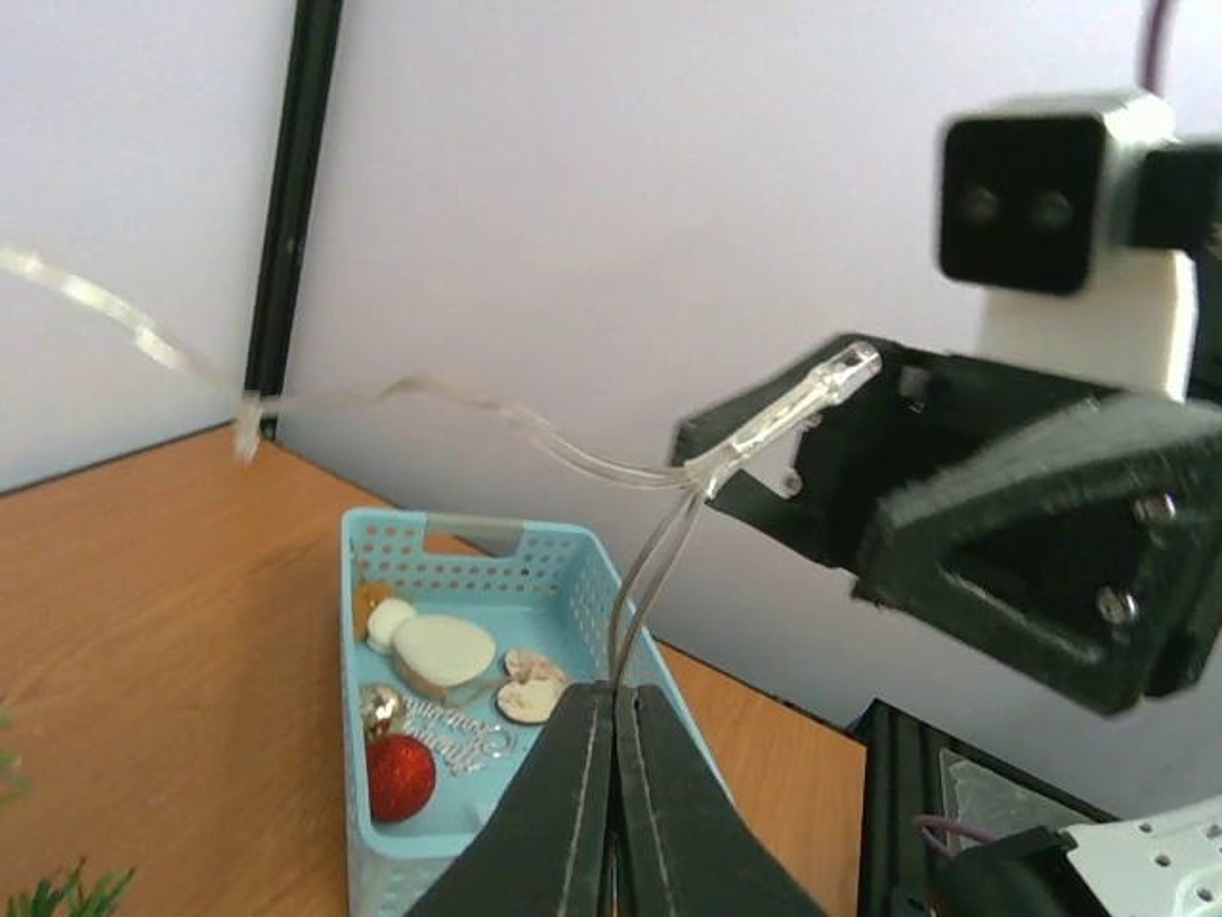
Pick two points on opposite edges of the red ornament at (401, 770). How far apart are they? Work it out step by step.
Real size: about 4.6 cm
Edges: (398, 734), (406, 817)
Apparent size = sqrt((406 - 398)^2 + (817 - 734)^2) = 83 px
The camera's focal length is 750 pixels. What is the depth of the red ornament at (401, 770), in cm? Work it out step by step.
Depth = focal length * real size / apparent size = 750 * 4.6 / 83 = 41.6 cm
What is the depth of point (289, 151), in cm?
72.7
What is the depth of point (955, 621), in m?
0.14
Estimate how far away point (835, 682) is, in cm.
71.3
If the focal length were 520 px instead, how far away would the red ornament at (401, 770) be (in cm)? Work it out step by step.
Depth = focal length * real size / apparent size = 520 * 4.6 / 83 = 28.8 cm
